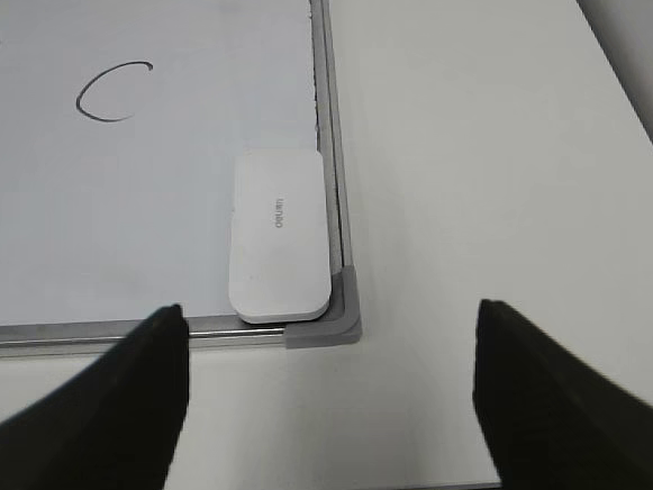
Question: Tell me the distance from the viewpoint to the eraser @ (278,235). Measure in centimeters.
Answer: 37.9 cm.

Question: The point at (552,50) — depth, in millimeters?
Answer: 500 mm.

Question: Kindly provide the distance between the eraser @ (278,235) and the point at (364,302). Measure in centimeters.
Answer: 7.6 cm.

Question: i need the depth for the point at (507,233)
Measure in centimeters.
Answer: 39.0 cm.

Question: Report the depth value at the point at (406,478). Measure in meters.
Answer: 0.304 m.

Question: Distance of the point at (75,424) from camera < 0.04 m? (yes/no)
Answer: No.

